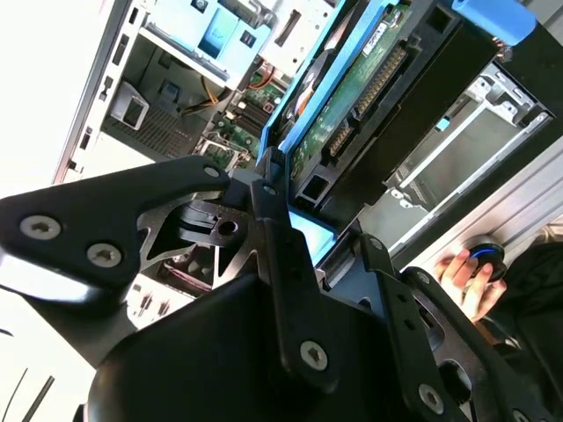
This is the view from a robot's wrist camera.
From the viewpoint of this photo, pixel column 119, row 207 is 3.2 inches away.
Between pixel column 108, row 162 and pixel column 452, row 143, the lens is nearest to pixel column 108, row 162.
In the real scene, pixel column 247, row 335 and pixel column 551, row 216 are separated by 25.1 inches, point to point.
